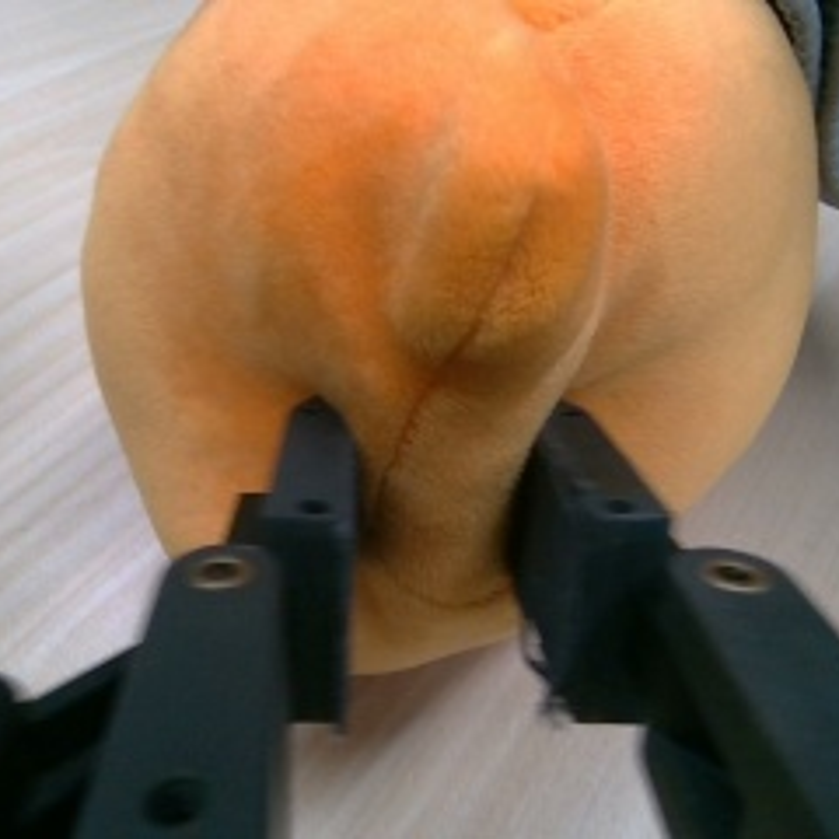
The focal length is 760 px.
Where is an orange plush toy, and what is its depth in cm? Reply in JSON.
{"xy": [456, 218], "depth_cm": 7.4}
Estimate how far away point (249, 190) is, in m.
0.085
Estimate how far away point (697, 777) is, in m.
0.067
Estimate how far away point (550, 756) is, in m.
0.139
